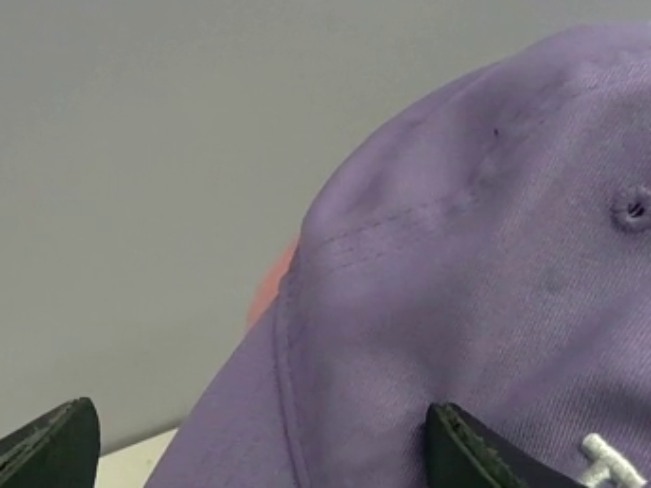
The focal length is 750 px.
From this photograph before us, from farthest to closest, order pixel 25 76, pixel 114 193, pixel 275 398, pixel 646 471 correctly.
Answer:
pixel 114 193 > pixel 25 76 > pixel 275 398 > pixel 646 471

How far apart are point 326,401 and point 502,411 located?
3.1 centimetres

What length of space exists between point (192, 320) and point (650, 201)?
45.6cm

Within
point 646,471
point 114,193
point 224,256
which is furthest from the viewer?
point 224,256

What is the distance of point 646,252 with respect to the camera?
0.444 ft

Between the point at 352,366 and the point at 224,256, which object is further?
the point at 224,256

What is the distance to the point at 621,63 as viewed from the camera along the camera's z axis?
147mm

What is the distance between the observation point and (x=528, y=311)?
0.443 ft

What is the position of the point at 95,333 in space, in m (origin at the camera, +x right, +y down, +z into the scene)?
(-0.155, 0.060, 0.491)

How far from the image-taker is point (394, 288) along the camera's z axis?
14.0 cm

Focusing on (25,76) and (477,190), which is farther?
(25,76)

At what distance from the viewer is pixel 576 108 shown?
14.3 centimetres

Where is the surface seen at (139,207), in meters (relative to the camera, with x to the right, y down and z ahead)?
(-0.111, -0.021, 0.444)

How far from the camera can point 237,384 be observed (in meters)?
0.146

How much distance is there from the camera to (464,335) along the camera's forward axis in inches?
5.31

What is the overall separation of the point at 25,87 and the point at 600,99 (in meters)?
0.277

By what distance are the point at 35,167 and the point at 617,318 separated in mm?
316

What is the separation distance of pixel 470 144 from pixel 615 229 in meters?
0.033

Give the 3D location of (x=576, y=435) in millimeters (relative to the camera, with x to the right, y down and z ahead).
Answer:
(42, 32, 124)

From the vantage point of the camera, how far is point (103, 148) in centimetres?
39.7

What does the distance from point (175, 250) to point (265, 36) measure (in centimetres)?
15.1

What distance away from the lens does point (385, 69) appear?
0.523 meters

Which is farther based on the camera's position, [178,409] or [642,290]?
[178,409]
